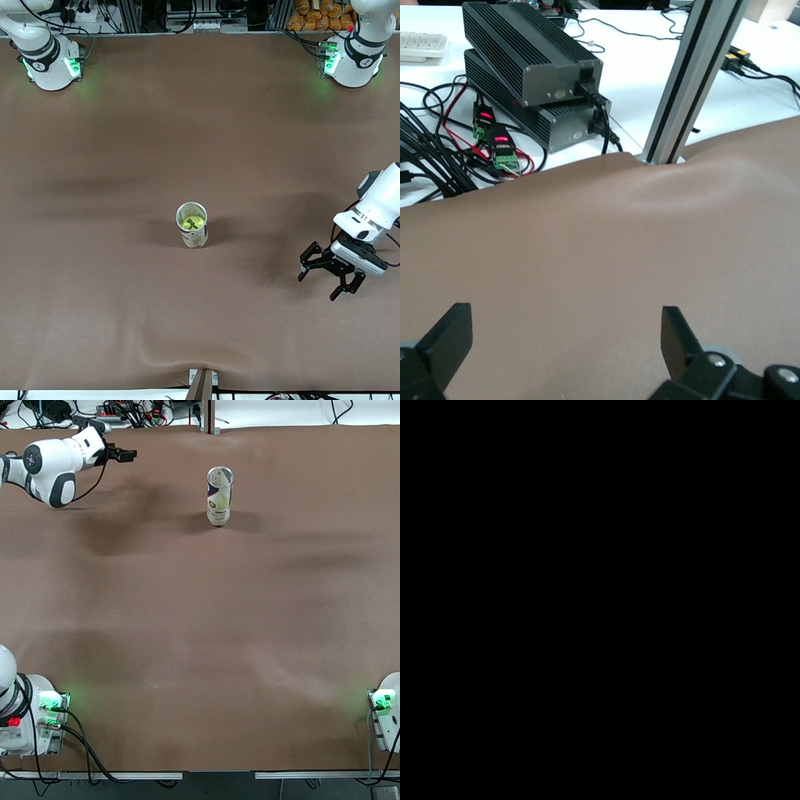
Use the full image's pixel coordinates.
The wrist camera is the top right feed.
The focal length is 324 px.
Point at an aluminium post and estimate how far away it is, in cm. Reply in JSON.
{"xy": [684, 84], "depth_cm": 38.0}
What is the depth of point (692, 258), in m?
0.37
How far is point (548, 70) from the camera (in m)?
0.42
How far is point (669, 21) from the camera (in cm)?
106.4
